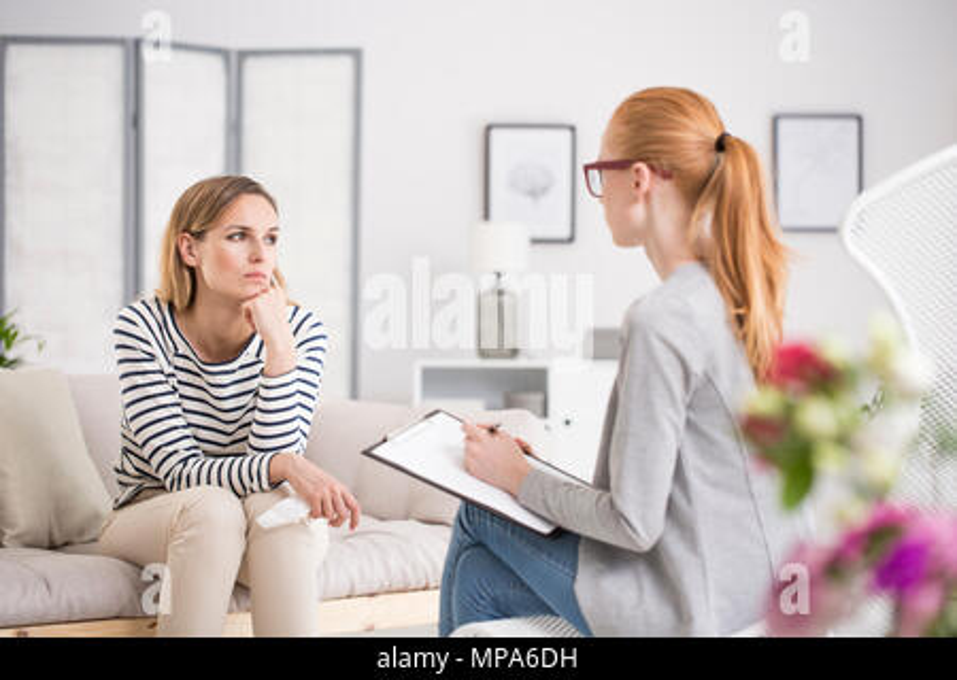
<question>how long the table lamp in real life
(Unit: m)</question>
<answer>0.44</answer>
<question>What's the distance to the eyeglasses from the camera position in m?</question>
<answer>1.98</answer>
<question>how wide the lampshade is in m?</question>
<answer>0.18</answer>
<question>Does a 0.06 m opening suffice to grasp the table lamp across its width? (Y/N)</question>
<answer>N</answer>
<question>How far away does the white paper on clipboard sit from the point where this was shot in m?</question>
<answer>2.05</answer>
